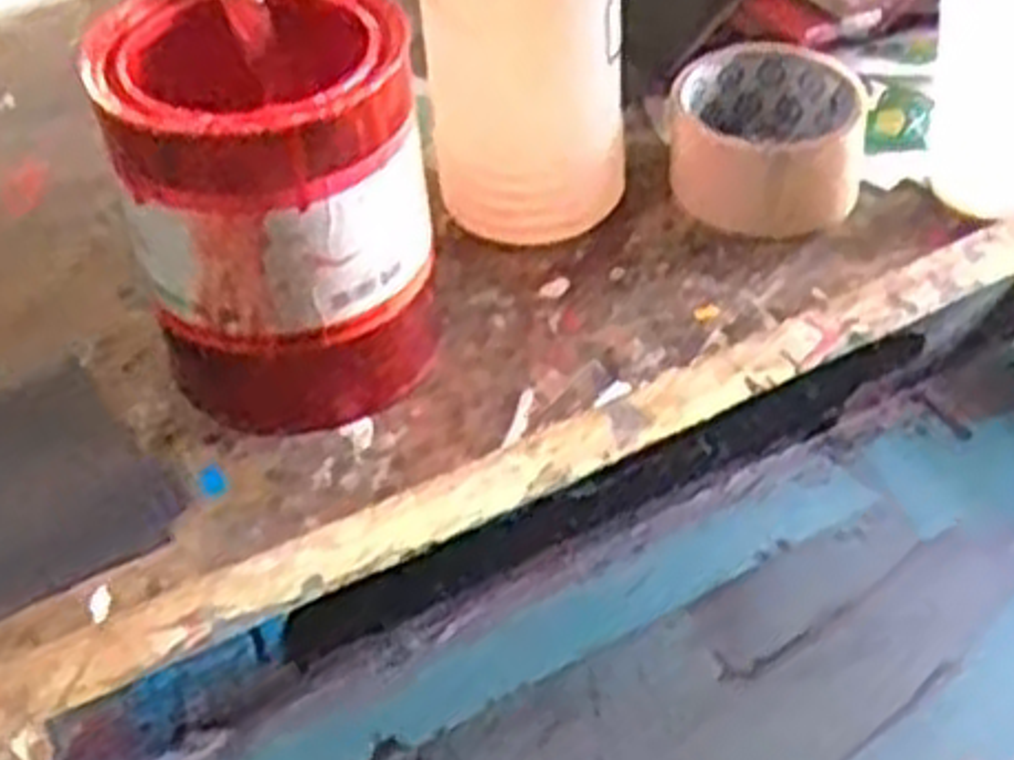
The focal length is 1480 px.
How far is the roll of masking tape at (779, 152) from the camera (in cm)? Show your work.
Edges: (664, 115), (868, 115)
Physical span ≈ 9.1 cm
Span in the image = 868 − 664 = 204 px
Depth = focal length × physical span ÷ span in the image = 1480 × 9.1 ÷ 204 = 66.0 cm
